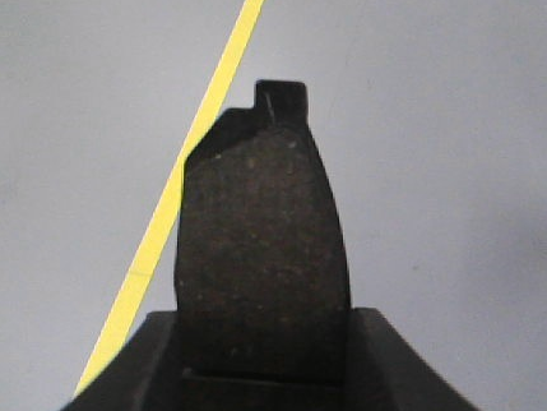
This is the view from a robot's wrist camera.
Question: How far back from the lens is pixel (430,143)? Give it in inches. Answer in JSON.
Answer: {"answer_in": 53.9}

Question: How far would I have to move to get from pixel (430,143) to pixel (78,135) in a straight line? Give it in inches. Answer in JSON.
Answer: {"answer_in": 32.4}

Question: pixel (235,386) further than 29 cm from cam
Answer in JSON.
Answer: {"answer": false}

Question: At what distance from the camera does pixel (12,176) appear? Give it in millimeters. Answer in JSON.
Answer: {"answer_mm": 1470}

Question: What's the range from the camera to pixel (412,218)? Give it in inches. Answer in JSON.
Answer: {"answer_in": 49.7}

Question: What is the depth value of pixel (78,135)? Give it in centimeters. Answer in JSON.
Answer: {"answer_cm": 151.8}

